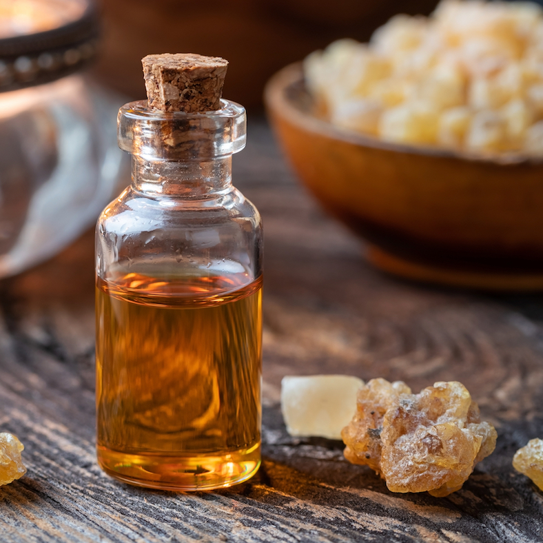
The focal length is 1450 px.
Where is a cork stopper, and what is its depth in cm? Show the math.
Position in the image: (183, 82)
Edges: (144, 79), (223, 83)
Size in pixels = √((223 - 144)² + (83 - 79)²) = 79 px
True size ≈ 1.1 cm
Distance = focal length · true size / size in pixels = 1450 · 1.1 / 79 = 20.2 cm
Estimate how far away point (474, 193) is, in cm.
27.2
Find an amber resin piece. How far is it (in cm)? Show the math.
Position in the image: (417, 436)
Edges: (346, 426), (493, 446)
Size in pixels = √((493 - 346)² + (446 - 426)²) = 148 px
True size ≈ 2.2 cm
Distance = focal length · true size / size in pixels = 1450 · 2.2 / 148 = 21.6 cm
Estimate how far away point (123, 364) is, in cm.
21.1
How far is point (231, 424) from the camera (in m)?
0.211
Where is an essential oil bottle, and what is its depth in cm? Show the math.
Position in the image: (178, 291)
Edges: (178, 487), (182, 54)
Size in pixels = √((182 - 178)² + (487 - 54)²) = 433 px
True size ≈ 6.3 cm
Distance = focal length · true size / size in pixels = 1450 · 6.3 / 433 = 21.1 cm
